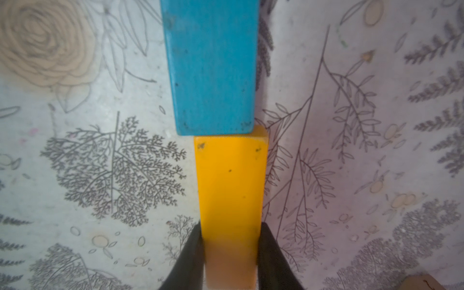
In this image, how far are the gripper's fingertips from the yellow block located at (229,180)? Give it in cm. Answer: Measured at the fingertips, my distance to the yellow block located at (229,180) is 4.3 cm.
